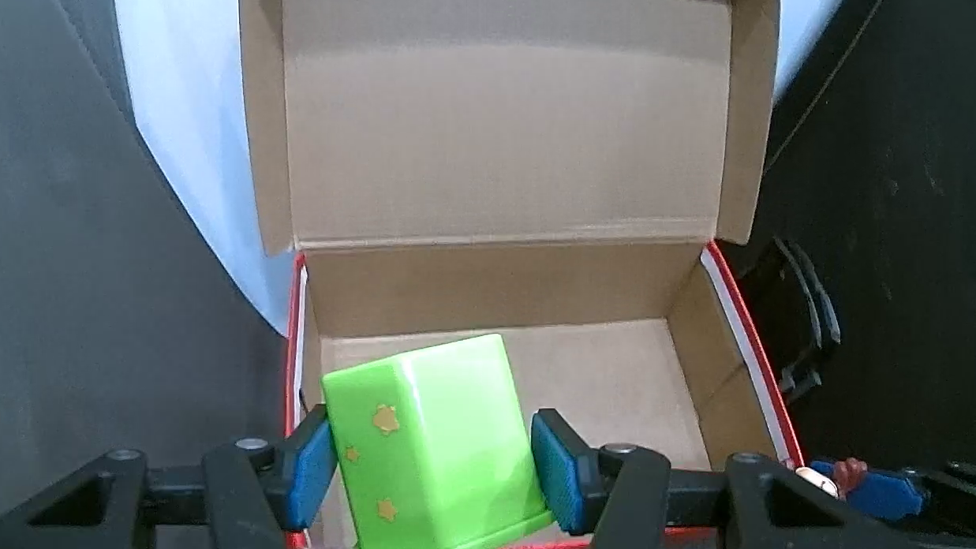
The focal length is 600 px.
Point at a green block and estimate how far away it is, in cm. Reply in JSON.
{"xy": [433, 446], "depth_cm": 12.9}
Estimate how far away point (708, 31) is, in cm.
35.5
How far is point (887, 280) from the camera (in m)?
0.339
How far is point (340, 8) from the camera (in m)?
0.366
